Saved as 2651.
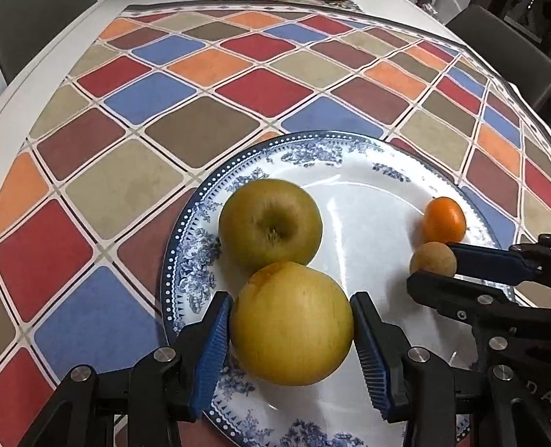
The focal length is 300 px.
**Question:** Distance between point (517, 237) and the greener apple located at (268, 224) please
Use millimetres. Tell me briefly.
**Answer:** Best guess: 228 mm.

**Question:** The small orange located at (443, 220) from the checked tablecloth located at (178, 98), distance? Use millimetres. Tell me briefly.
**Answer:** Estimated: 230 mm.

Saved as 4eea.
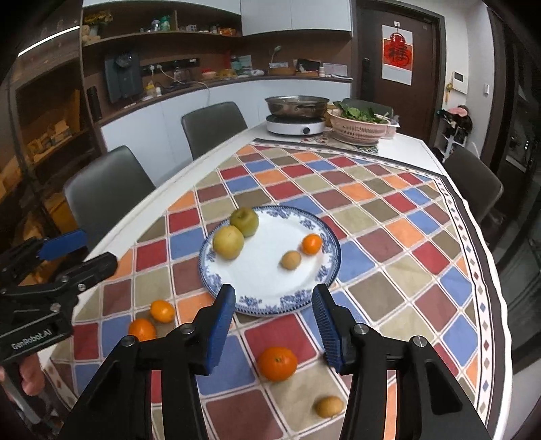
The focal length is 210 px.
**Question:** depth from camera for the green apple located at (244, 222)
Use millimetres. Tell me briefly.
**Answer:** 328 mm, roughly.

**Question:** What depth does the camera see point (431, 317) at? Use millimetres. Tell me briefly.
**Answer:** The depth is 219 mm.

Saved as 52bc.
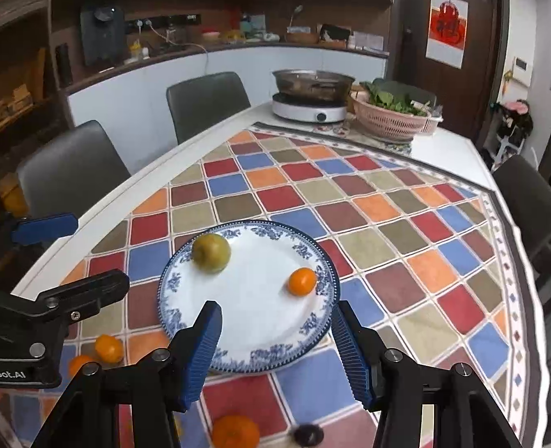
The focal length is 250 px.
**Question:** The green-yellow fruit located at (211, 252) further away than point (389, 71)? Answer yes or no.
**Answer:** No

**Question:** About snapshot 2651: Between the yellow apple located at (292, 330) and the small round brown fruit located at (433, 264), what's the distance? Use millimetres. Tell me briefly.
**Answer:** Straight line: 92 mm.

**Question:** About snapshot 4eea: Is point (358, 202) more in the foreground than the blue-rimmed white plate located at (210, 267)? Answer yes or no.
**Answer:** No

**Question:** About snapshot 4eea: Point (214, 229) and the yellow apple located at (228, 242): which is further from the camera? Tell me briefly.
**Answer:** Point (214, 229) sits farther back.

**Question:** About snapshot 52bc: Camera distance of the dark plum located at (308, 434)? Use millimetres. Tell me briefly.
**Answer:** 156 mm.

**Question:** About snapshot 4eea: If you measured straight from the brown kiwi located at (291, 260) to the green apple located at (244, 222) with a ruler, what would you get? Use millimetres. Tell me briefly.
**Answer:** Just about 97 mm.

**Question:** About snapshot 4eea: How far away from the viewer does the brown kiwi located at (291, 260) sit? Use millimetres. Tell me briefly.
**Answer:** The brown kiwi located at (291, 260) sits about 290 mm away.

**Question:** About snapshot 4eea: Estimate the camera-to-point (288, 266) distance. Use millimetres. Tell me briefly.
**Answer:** About 293 mm.

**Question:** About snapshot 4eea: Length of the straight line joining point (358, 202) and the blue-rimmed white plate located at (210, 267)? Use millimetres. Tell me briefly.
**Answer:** Roughly 326 mm.

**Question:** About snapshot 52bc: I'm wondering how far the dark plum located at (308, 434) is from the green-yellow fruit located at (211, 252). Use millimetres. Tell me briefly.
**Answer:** Somewhere around 221 mm.

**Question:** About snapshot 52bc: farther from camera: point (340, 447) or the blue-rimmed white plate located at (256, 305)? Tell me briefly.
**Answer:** The blue-rimmed white plate located at (256, 305) sits farther back.

